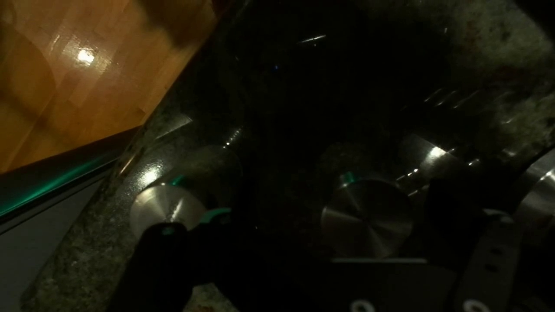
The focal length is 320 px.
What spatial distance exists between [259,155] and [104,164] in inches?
19.69

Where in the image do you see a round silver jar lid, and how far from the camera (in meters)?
(368, 219), 0.155 meters

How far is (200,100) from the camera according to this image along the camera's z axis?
9.29 inches

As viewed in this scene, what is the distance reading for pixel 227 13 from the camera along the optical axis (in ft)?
0.725

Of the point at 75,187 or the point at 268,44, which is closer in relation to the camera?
the point at 268,44

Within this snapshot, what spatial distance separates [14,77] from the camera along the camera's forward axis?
3.976 ft

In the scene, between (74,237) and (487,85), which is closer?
(487,85)

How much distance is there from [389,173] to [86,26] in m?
1.275

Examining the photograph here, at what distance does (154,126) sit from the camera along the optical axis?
24.5 centimetres

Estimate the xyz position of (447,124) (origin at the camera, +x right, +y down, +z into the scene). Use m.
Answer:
(0.120, -0.024, 0.227)

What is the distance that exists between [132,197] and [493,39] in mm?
289

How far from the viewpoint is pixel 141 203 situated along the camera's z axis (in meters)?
0.160

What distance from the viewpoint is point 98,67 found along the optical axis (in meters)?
1.179

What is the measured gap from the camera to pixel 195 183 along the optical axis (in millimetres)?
166

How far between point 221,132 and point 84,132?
1256mm

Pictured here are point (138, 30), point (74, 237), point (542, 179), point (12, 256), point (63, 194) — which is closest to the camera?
point (542, 179)

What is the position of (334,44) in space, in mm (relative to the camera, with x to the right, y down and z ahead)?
(38, -78, 218)

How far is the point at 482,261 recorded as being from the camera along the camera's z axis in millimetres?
88
